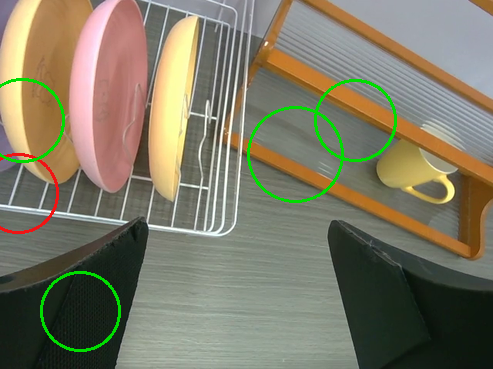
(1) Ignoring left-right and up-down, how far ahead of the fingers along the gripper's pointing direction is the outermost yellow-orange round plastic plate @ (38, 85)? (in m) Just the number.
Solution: 0.178
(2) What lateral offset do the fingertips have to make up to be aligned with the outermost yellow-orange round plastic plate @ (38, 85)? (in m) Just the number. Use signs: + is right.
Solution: -0.195
